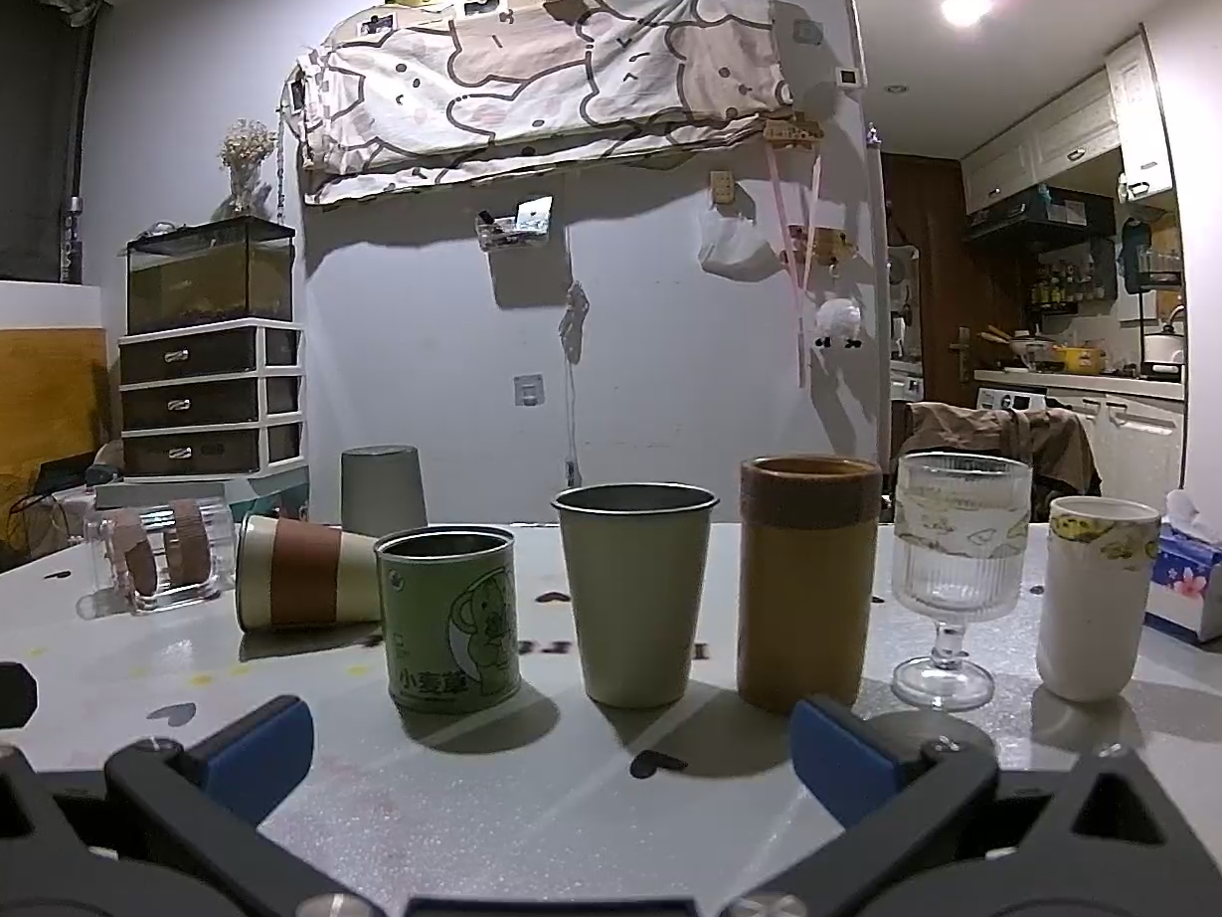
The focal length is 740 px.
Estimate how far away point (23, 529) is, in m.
1.177
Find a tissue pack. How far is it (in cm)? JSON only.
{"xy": [1185, 593], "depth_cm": 35.7}
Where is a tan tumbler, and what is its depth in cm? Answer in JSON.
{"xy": [809, 512], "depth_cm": 32.5}
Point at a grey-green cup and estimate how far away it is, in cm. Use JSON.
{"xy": [444, 580], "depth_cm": 35.4}
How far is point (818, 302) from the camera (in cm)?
125.4
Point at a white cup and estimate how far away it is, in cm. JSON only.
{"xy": [1102, 539], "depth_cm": 28.7}
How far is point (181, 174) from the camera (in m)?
1.388
